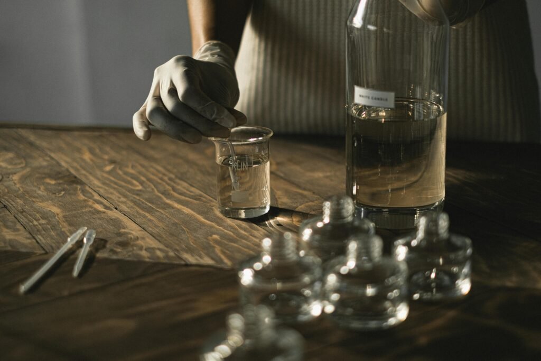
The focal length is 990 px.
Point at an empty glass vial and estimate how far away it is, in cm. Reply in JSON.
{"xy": [365, 287], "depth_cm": 81.5}
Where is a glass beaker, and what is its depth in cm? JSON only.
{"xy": [244, 173], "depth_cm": 103.3}
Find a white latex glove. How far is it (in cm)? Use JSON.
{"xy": [193, 96], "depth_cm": 107.9}
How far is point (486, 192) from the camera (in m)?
1.103
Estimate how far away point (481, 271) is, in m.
0.915
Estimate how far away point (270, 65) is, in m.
1.494
